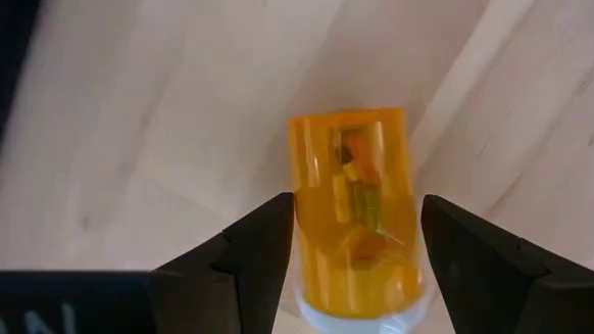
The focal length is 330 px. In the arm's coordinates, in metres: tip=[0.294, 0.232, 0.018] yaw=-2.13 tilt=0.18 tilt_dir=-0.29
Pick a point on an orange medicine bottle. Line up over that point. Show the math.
Orange medicine bottle: at (356, 206)
Spot straight below the gripper: (360, 211)
Error right in the picture ≈ -0.001 m
Error up in the picture ≈ 0.004 m
Picture right, in the arm's axes = (cos(yaw), sin(yaw)) = (cos(-2.13), sin(-2.13)) = (-0.531, -0.848)
Picture up, in the arm's axes = (-sin(yaw), cos(yaw)) = (0.848, -0.531)
Move = error right * picture right + error up * picture up = -0.001 * (-0.531, -0.848) + 0.004 * (0.848, -0.531) = (0.004, -0.001) m
New position = tip + move = (0.294, 0.232) + (0.004, -0.001) = (0.298, 0.231) m
Length of the move = sqrt(0.004^2 + (-0.001)^2) = 0.004 m
Lined up before the move (within 0.02 m)? 0.004 < 0.02, so yes
